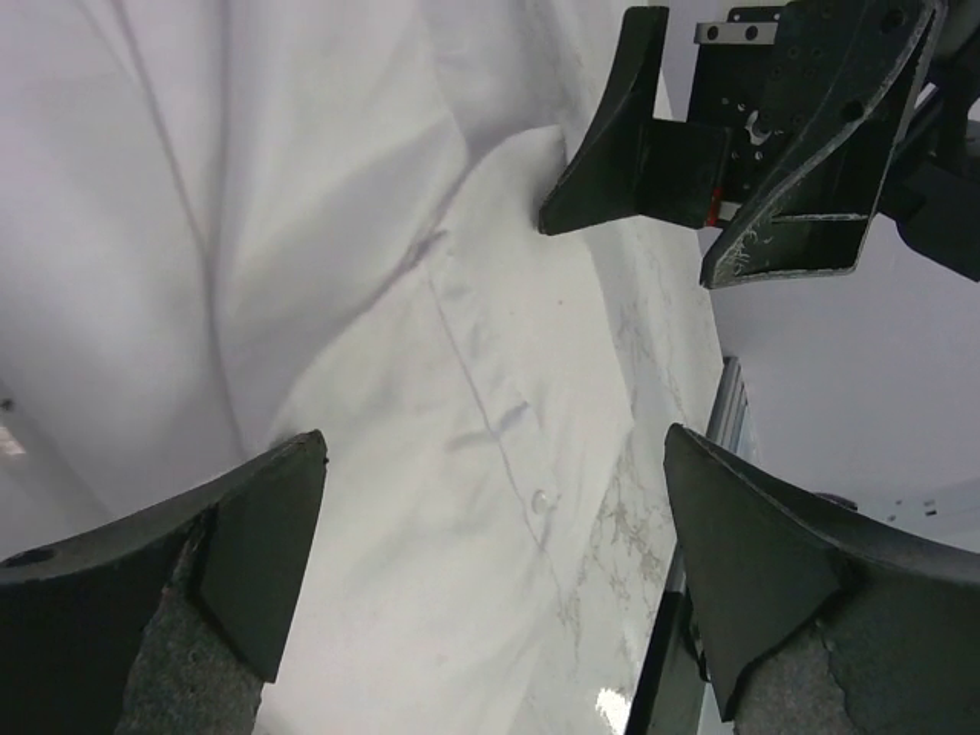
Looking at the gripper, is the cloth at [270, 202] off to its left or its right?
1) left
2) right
1)

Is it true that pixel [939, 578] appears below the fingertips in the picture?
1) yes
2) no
1)

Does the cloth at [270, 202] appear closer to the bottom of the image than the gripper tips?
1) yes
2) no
2)

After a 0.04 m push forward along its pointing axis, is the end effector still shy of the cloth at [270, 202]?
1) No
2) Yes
2)

